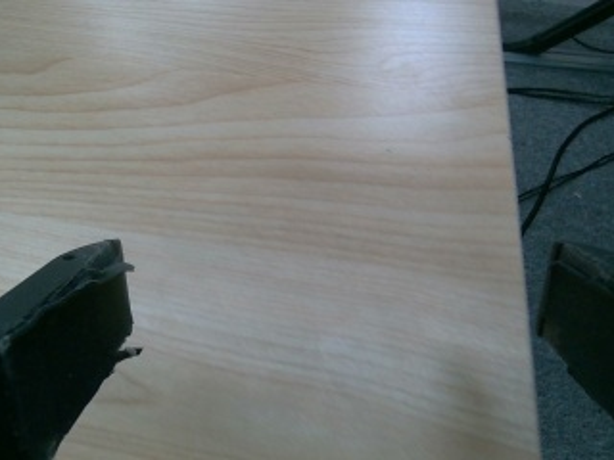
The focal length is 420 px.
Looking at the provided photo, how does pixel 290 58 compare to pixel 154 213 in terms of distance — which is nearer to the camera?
pixel 154 213

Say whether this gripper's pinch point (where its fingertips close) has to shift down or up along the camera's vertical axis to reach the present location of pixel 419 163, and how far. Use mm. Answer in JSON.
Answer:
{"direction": "up", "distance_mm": 31}

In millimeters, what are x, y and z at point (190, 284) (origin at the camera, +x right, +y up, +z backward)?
(-36, -17, -129)

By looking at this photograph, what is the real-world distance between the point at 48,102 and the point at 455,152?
0.169 meters

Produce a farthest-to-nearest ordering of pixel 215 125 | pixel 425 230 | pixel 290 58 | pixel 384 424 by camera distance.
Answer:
pixel 290 58 → pixel 215 125 → pixel 425 230 → pixel 384 424

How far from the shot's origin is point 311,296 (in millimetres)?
127

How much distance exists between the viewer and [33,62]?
7.48 inches

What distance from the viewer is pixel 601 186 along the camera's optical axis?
0.878 metres

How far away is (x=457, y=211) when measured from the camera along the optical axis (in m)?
0.143

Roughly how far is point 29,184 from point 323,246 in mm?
111

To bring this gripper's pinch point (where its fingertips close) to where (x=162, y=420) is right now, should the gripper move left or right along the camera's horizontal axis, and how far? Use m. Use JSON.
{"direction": "left", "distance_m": 0.045}

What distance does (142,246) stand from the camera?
0.449 ft

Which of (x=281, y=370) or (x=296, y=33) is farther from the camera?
(x=296, y=33)

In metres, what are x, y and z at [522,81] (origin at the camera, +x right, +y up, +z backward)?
(0.542, 0.374, -1.053)

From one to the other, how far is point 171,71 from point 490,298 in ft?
0.519

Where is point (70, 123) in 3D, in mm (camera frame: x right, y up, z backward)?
(-97, 44, -168)

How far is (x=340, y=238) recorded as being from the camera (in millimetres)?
137

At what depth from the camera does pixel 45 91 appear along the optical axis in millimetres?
179

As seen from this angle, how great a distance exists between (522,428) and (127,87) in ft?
0.621

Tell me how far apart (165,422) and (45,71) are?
167 mm

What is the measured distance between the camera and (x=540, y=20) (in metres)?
1.164

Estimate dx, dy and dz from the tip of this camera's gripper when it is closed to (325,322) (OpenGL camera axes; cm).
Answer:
(-0.1, -2.1, -1.0)

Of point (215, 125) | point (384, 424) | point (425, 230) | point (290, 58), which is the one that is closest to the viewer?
point (384, 424)

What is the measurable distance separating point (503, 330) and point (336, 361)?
0.161ft

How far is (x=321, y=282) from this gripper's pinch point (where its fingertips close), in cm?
1.9

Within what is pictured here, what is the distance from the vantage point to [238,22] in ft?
0.668
